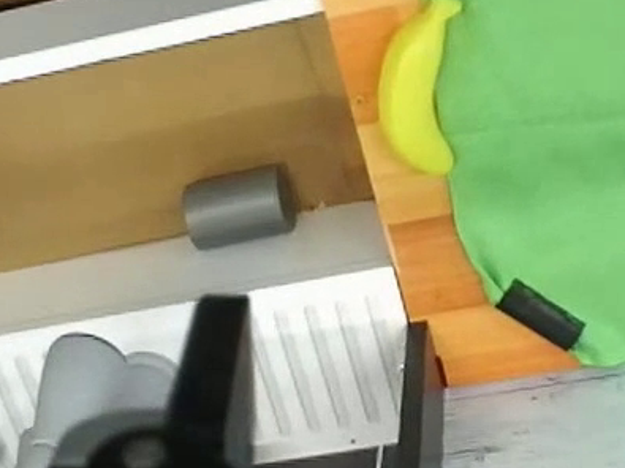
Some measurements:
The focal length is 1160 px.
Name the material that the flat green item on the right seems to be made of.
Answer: Fabric
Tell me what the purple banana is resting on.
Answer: The banana is yellow; it's on the wood and green cloth.
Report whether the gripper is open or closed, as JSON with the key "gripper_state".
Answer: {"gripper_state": "open"}
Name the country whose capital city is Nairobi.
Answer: Kenya
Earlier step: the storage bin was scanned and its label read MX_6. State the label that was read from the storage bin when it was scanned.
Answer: The storage bin's label read MX_6.
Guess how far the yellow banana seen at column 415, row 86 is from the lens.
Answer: 0.565 m
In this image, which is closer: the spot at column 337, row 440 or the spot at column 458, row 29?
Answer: the spot at column 458, row 29
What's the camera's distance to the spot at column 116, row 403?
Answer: 0.647 m
